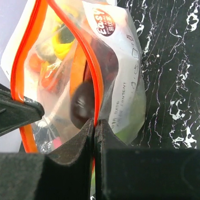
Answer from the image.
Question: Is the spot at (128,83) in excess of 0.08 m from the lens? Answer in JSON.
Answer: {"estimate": true}

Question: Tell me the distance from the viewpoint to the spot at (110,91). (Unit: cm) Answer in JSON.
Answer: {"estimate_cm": 14.8}

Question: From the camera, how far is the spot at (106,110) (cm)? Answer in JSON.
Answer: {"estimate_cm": 14.5}

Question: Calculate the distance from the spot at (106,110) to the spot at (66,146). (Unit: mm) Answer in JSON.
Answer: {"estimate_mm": 61}

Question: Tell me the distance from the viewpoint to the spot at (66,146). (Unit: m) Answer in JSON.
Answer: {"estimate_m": 0.090}

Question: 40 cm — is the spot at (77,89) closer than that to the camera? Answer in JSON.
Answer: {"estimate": true}

